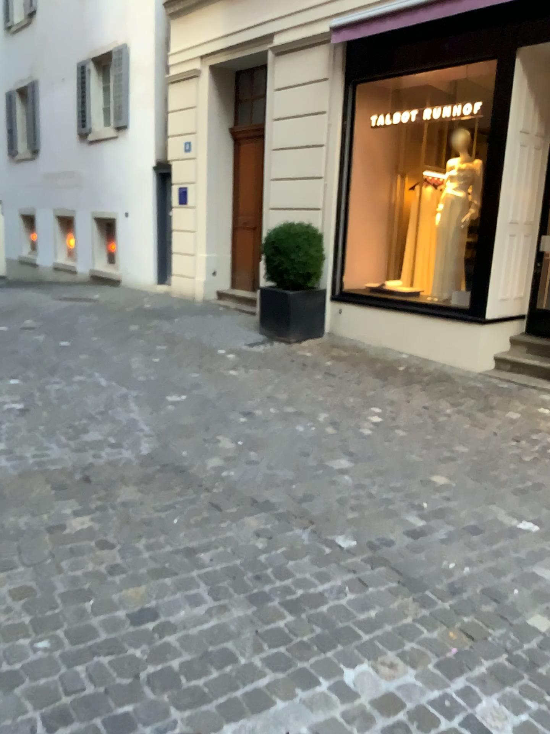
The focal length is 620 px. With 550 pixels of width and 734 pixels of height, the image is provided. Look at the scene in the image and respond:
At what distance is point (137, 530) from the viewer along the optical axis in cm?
268

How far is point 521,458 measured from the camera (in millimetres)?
4273

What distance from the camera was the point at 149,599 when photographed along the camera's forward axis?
7.20ft

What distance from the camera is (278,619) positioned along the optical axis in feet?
7.13

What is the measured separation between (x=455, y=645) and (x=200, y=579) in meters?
0.95

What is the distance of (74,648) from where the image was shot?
6.25ft

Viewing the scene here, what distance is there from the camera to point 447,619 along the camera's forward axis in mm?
2297

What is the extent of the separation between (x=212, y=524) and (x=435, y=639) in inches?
43.2

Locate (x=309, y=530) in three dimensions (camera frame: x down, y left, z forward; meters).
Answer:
(0.80, -0.17, 2.88)

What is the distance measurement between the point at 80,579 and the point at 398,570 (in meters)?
1.29

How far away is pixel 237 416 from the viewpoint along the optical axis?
4.56 metres

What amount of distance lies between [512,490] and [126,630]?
2.54m

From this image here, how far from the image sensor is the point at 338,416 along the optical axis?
485 centimetres

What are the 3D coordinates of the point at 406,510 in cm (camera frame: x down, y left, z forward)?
(79, -70, 323)

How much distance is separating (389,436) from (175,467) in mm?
1732

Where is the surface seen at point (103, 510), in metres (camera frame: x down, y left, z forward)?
(0.69, 0.78, 2.83)

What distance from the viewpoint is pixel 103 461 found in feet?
11.2

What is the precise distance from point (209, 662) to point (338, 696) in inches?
15.9
